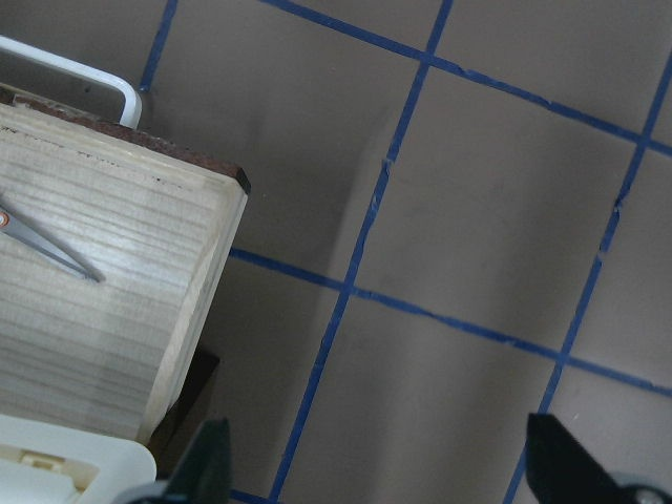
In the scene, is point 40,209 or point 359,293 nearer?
point 40,209

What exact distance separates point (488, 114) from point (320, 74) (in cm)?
17.0

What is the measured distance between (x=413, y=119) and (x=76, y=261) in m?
0.322

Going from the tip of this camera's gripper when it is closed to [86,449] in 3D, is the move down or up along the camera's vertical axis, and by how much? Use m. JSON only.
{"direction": "down", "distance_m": 0.047}

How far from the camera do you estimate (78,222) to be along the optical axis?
35.8 centimetres

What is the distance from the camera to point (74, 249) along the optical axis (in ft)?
1.171

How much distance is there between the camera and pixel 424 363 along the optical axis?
49.8 cm

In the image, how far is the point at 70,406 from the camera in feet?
1.167

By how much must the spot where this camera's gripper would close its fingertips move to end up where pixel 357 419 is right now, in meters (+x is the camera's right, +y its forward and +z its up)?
(0.005, 0.339, -0.115)

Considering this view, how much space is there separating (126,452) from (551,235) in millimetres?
423

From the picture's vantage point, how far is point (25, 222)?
35.5 cm

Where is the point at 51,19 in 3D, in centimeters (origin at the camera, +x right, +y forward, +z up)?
(-27.1, 45.0, 21.4)

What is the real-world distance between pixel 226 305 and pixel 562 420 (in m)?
0.371

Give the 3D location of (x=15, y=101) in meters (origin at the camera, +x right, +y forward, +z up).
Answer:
(-0.200, 0.295, 0.090)

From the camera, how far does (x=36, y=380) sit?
1.159 feet

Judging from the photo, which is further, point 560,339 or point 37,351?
point 560,339

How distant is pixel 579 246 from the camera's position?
498 mm

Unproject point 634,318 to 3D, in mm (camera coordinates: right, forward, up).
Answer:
(307, 508, -73)

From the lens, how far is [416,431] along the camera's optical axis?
1.651 ft

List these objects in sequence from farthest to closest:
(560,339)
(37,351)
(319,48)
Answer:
(560,339)
(319,48)
(37,351)

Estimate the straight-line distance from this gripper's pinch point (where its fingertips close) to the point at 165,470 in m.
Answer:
0.217

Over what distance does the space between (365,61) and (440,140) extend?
0.345 ft

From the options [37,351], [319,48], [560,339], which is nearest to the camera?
[37,351]

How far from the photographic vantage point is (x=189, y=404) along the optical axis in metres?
0.365

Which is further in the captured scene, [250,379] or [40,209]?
[250,379]

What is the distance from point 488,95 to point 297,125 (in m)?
0.191

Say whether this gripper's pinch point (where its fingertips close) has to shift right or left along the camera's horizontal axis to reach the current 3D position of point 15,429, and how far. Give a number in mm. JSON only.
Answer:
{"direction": "left", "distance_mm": 186}
